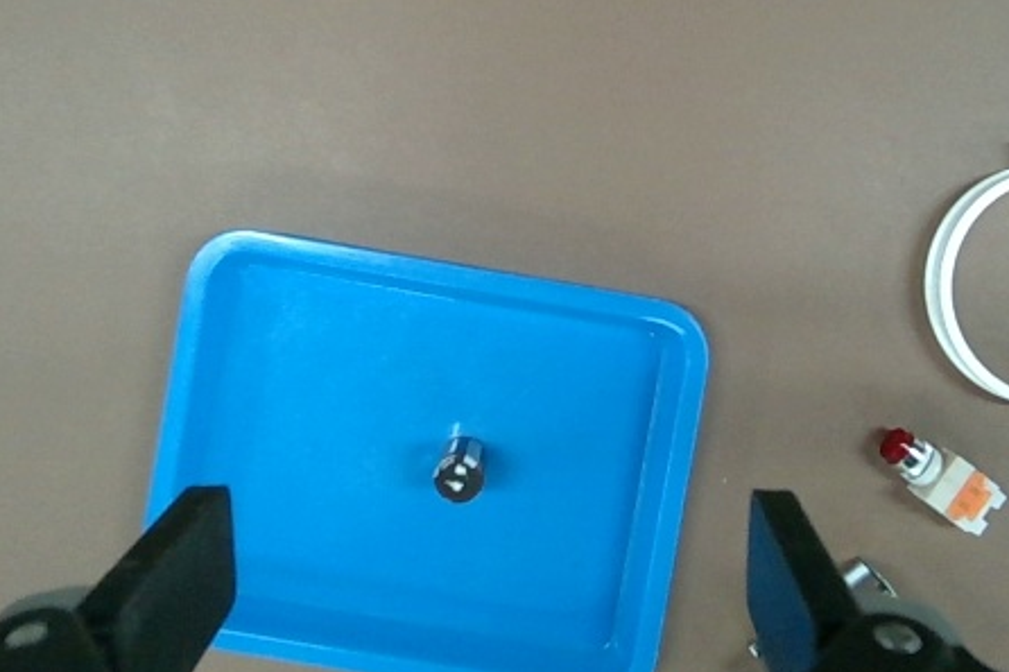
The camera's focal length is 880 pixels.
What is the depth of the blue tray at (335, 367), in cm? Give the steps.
Real size ≈ 33.0 cm
Edges: (164, 427), (679, 514)
Size in the image = √((679 - 164)² + (514 - 427)²) = 522 px
Depth = focal length × real size / size in the image = 880 × 33.0 / 522 = 55.6 cm
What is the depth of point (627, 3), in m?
0.587
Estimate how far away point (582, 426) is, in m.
0.582
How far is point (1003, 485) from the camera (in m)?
0.594
